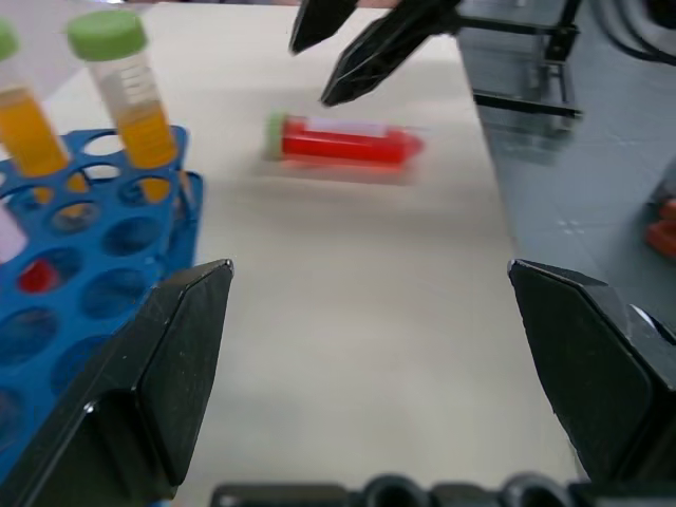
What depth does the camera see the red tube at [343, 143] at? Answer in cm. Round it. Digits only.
30

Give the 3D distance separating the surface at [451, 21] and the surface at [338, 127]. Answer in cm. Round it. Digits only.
10

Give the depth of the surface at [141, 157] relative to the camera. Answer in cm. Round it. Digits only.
23

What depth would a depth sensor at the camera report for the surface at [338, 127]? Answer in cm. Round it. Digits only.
30

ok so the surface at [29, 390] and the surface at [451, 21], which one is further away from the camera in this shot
surface at [451, 21]

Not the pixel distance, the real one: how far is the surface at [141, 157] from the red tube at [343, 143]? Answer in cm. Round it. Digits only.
13

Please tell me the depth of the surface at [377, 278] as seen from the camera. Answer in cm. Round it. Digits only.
24

